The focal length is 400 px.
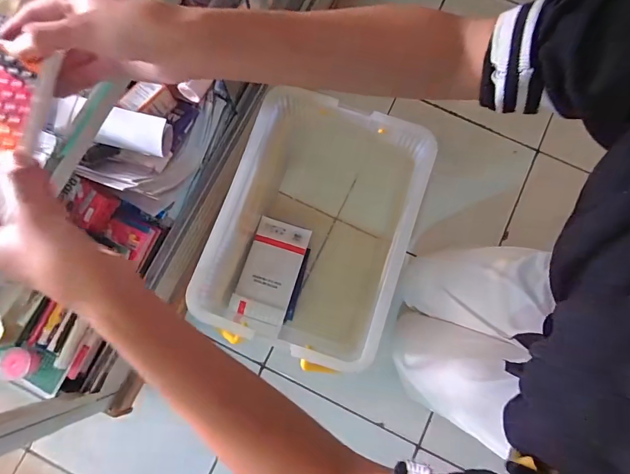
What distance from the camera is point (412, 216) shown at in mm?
568

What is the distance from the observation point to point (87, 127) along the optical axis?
0.353 m

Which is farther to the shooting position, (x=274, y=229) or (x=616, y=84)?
(x=274, y=229)

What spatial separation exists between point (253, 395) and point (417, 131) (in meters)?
0.431

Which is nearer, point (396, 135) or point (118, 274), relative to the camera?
point (118, 274)

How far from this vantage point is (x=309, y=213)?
760 mm

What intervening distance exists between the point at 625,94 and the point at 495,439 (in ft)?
1.492

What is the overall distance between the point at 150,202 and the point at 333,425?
46.7 cm

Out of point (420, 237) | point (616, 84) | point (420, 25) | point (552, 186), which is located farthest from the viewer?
point (420, 237)

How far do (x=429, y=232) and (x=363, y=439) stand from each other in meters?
0.389

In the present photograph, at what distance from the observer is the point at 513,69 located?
0.879 ft

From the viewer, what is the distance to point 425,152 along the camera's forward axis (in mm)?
557

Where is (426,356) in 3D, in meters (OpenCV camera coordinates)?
(0.165, 0.175, 0.589)

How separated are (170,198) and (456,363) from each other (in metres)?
0.470

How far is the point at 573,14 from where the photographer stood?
0.243 meters

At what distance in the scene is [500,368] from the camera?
1.774 feet

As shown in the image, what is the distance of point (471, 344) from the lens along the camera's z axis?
0.580 m

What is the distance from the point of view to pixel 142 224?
0.571 metres

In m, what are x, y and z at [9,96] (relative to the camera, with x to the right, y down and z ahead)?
(-0.197, -0.090, 0.258)

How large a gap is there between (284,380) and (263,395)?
444 millimetres

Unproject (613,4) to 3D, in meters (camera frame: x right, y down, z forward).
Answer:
(0.175, -0.136, 0.232)

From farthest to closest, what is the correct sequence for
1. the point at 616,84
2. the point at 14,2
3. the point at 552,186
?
the point at 552,186 → the point at 14,2 → the point at 616,84

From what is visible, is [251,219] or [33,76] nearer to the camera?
[33,76]
